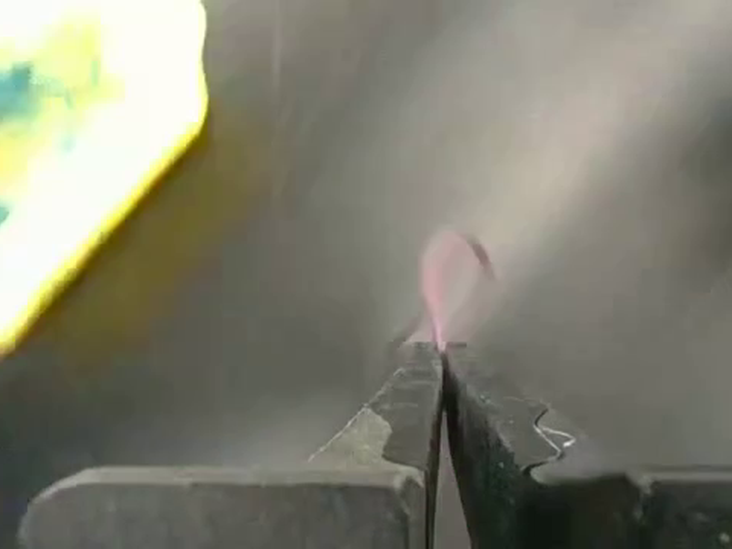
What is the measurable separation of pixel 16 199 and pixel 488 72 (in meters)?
0.21

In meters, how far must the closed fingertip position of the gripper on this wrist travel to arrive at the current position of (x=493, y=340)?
0.12

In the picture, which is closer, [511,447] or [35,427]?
[511,447]

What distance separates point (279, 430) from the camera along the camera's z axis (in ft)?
0.71

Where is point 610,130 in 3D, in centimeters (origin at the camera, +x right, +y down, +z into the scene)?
(11.5, -6.7, 22.4)

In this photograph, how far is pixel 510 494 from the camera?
60mm

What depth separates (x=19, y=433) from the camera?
8.47 inches

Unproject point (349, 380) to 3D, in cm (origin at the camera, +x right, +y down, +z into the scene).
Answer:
(-0.7, 4.6, 21.7)

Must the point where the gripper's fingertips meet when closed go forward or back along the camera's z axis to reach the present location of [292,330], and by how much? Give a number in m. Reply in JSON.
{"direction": "forward", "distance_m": 0.109}

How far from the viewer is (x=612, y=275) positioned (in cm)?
22.0

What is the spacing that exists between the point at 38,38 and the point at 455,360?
0.22m

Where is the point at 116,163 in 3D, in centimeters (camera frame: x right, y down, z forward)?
(-9.9, -4.4, 20.3)

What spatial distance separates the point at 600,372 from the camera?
0.715 feet

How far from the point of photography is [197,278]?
0.22m

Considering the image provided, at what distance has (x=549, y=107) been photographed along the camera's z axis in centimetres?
22.4

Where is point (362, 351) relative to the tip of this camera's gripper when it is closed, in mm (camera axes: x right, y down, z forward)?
(-19, 14, 109)

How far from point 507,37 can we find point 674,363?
17.0 centimetres

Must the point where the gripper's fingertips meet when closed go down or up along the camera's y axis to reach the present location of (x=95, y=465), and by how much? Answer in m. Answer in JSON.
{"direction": "down", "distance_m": 0.061}

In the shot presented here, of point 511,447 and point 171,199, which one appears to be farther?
point 171,199

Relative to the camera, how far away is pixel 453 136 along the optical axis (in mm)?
222

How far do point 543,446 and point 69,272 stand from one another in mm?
213

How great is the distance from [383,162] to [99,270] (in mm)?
131

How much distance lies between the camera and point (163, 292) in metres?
0.22

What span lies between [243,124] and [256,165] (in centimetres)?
1.9
